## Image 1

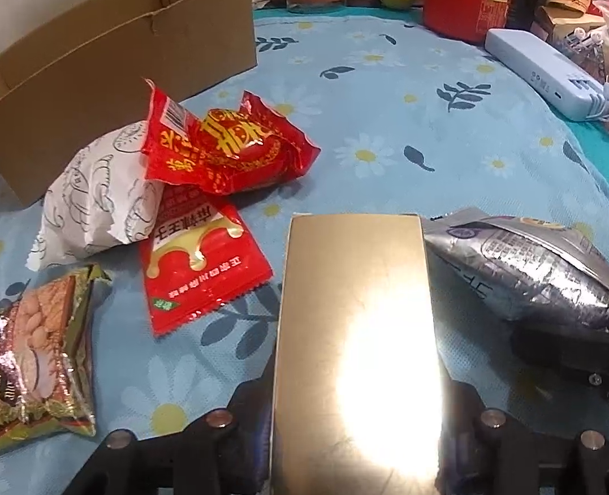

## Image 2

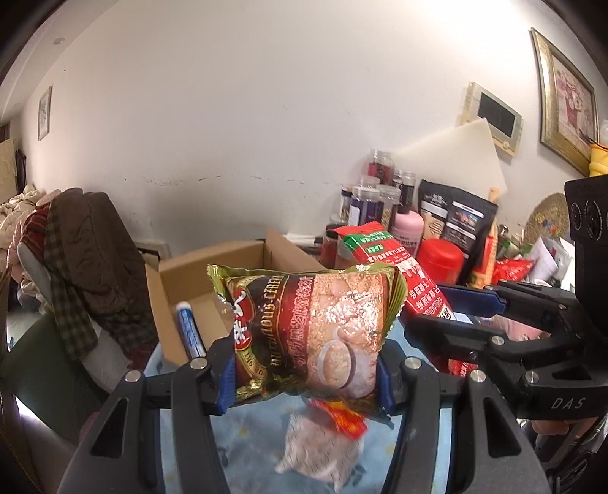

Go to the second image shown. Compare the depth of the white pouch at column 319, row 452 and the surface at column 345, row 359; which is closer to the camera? the surface at column 345, row 359
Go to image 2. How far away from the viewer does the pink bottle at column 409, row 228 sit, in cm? about 52.2 cm
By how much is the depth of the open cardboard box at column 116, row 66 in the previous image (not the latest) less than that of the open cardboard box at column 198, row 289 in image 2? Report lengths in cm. 25.5 cm
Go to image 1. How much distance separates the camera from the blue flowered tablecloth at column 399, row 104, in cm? about 22.2 cm
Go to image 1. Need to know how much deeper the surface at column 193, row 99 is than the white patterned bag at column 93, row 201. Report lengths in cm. about 10.9 cm
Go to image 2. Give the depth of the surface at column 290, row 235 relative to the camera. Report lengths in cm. about 71.5 cm
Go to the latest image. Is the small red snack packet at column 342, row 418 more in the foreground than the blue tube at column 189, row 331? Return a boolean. true
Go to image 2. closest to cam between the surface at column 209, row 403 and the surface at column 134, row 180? the surface at column 209, row 403
